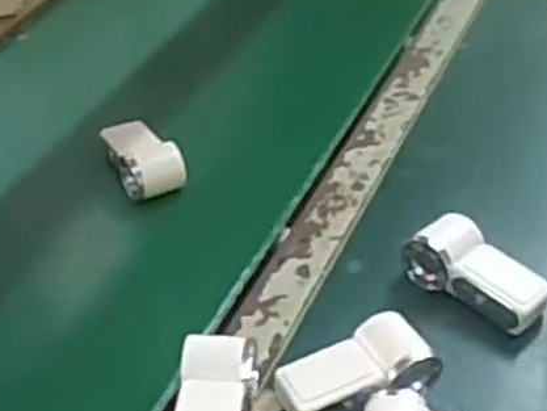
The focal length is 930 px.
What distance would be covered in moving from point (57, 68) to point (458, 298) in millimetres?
474

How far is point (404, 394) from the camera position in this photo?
21.14 inches

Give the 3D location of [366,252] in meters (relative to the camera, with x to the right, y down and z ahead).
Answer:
(0.065, 0.034, 0.669)

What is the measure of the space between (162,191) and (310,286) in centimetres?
15.2

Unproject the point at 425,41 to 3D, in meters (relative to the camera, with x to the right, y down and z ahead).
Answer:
(0.139, -0.152, 0.899)

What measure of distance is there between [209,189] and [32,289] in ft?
0.55

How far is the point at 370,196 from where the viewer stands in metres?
0.72

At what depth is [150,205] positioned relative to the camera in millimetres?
730

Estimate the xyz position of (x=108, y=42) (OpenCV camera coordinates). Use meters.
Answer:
(-0.177, -0.173, 0.987)

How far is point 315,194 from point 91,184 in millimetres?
179

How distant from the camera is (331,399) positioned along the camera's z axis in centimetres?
54.1

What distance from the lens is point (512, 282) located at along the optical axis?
61.5cm

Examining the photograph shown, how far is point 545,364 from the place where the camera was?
1.955ft

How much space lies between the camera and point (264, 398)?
56.8 cm

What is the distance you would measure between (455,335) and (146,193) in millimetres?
258

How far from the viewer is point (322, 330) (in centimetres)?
61.3

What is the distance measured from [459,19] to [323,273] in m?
0.38

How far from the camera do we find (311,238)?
2.248 ft
